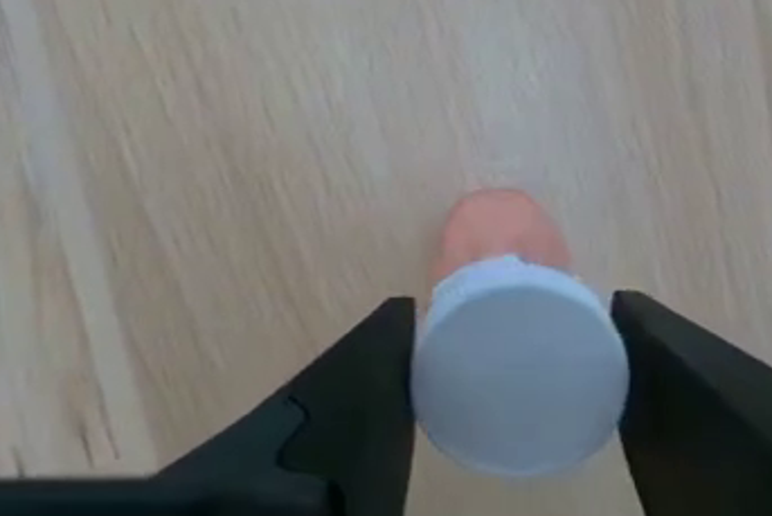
Range to the white cap in mm?
85 millimetres

Tell me how wide the white cap is. (Unit: mm)
25 millimetres

